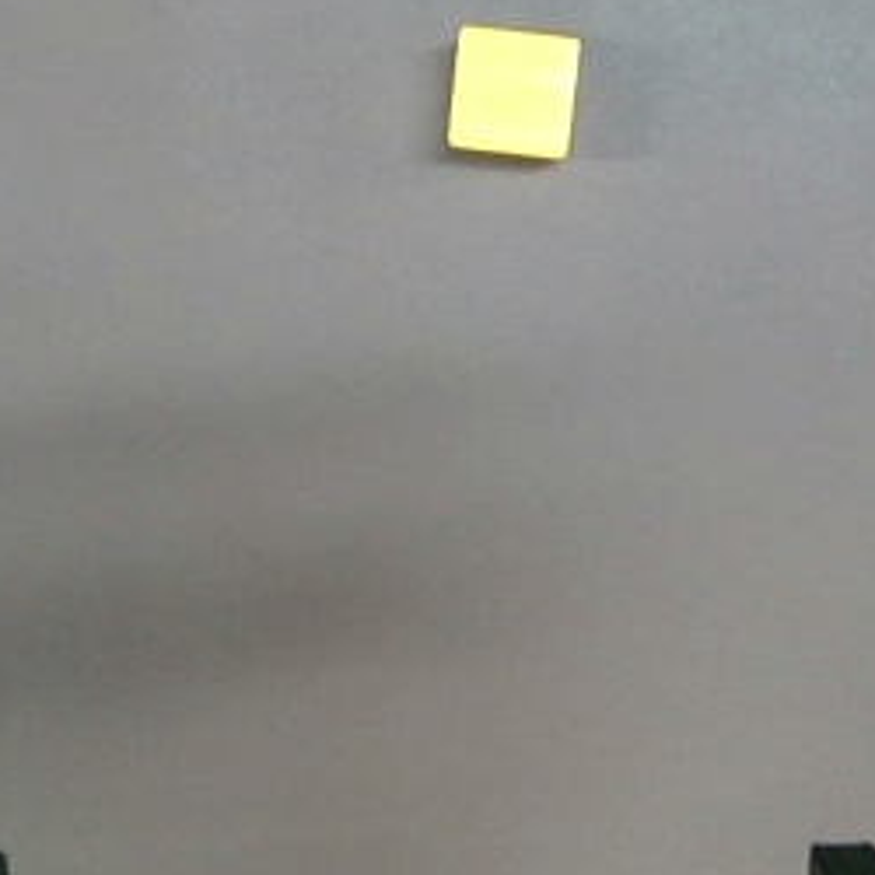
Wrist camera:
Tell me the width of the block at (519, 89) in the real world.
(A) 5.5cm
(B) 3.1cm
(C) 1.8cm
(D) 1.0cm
(A)
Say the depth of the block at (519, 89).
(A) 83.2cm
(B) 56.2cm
(B)
